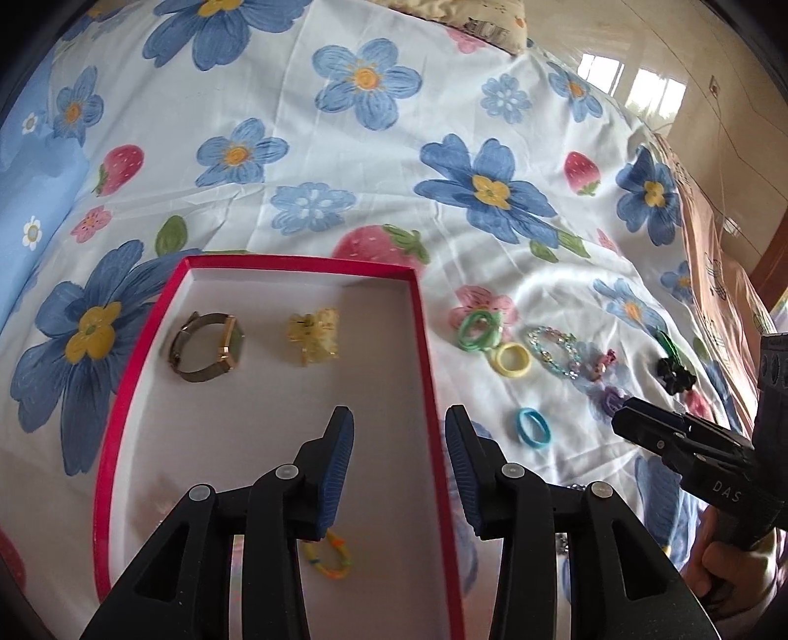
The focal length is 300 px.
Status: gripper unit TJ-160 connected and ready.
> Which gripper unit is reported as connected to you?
TJ-160
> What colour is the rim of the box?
Pinkish red
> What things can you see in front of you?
I can see a watch, a hair clip, hair ties, a beaded bracelet, a box with a rim, a flowered bedspread and another gripper held in a hand.
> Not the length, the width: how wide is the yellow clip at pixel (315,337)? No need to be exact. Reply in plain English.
That'd be about 3 cm.
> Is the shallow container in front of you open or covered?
It is open, with no lid on it.
